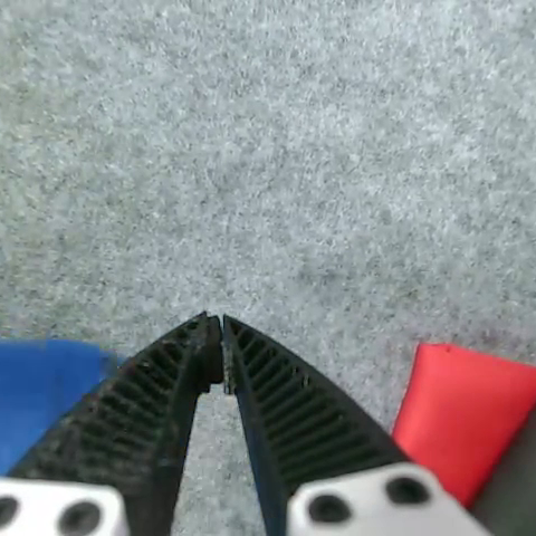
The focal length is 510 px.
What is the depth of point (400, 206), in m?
0.156
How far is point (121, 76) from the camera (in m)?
0.154
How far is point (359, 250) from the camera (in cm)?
15.8
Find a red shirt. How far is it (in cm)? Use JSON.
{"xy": [461, 407], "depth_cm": 14.8}
